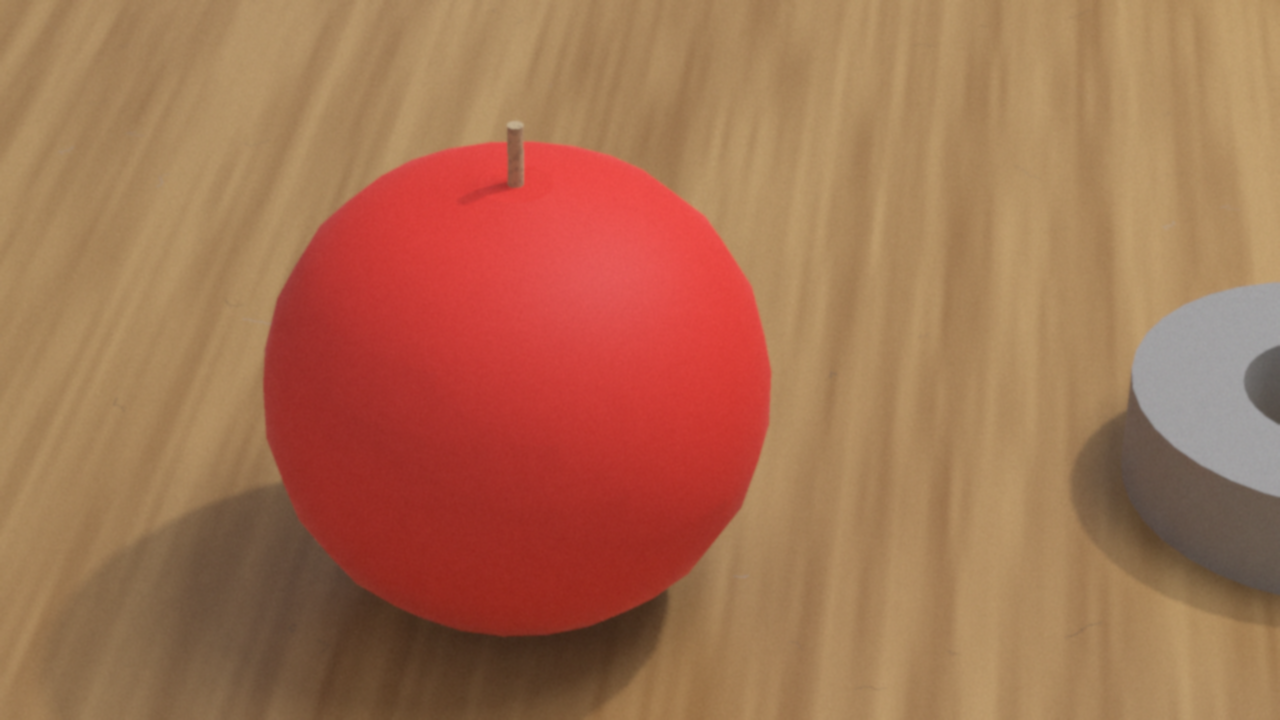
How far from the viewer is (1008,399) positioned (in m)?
0.58

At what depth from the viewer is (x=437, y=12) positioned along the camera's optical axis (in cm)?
70.4

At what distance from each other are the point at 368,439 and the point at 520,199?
1.70 inches

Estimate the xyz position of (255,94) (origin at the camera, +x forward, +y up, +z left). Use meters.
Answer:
(0.672, 0.055, 0.079)

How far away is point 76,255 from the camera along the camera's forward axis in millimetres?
618

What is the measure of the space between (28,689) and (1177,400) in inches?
7.66

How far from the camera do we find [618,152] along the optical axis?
2.144ft

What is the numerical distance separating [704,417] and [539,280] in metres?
0.03

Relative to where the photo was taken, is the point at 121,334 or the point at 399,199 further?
the point at 121,334

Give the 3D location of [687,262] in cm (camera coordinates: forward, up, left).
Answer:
(49.4, 1.5, -0.7)

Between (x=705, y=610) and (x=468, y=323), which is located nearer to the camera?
(x=468, y=323)

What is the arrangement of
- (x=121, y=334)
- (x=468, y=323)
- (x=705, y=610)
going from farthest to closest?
(x=121, y=334), (x=705, y=610), (x=468, y=323)

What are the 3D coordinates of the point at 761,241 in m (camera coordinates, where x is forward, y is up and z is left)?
(0.625, 0.023, -0.023)

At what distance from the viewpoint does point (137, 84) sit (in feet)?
2.21

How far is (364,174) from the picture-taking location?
645 mm

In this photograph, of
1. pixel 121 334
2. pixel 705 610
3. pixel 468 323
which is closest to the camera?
pixel 468 323

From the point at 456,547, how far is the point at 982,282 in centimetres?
16.4

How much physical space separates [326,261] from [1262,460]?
15.7cm

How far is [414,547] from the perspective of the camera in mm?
487

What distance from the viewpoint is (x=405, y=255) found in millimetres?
486

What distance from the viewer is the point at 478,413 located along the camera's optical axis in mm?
476

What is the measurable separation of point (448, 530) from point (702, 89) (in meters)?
0.21
